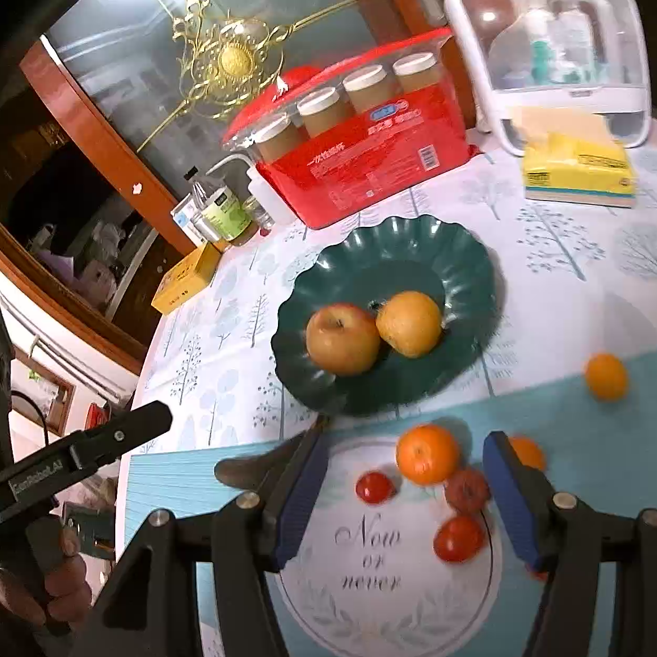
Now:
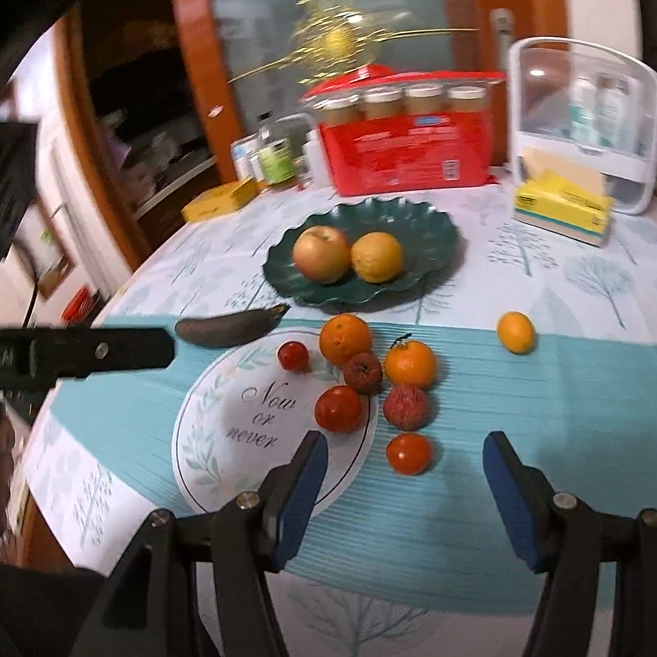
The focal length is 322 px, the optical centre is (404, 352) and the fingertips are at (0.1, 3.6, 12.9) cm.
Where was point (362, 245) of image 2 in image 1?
[389, 318]
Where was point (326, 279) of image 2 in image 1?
[359, 370]
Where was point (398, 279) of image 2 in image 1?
[443, 342]
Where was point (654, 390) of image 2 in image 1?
out of view
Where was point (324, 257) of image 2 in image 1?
[350, 354]
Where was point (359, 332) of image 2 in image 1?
[445, 453]
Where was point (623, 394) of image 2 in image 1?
out of view
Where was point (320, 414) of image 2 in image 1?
[442, 551]
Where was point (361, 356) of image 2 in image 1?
[459, 477]
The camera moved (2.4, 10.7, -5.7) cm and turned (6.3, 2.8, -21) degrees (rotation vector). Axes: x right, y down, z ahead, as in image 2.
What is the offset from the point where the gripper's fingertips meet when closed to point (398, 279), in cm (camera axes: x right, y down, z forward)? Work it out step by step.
Match in image 1: (443, 342)
Lens distortion: small
Corrected for the turn = (443, 342) rotated by (-6.3, -2.8, 21) degrees = (422, 388)
Shift in y = 388 - 279 = 109 px
Pixels from centre = 388 - 352 = 36 px
Depth = (focal length × move down - pixels from centre × move ahead) / shift = (322 × 10.7 - 36 × (-5.7)) / 109 = (3445.4 - (-205.2)) / 109 = 3650.6 / 109 = 33.5 cm
Right of the camera ≈ -0.7 cm
Down from the camera ≈ -7.8 cm
From the fingertips = (right, down, depth) - fingertips = (-0.7, -7.8, 33.5) - (0.1, 3.6, 12.9) = (-0.8, -11.4, 20.6) cm
Between the fingers? no
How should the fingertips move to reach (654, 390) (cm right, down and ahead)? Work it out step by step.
Match in image 1: out of view, so can't triangulate
Depth by eye ≈ 21.7 cm
Right of the camera ≈ 21.7 cm
Down from the camera ≈ 3.3 cm
From the fingertips = (right, down, depth) - fingertips = (21.7, 3.3, 21.7) - (0.1, 3.6, 12.9) = (21.6, -0.3, 8.8) cm
Between the fingers? no
